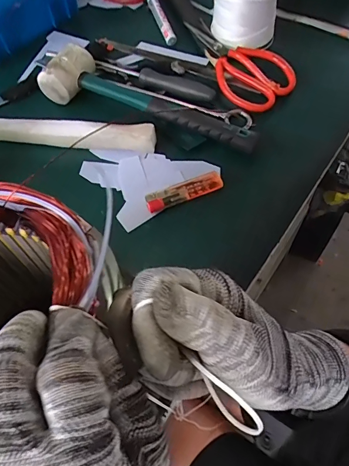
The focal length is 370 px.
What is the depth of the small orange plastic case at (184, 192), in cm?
41.0
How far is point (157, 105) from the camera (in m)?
0.43
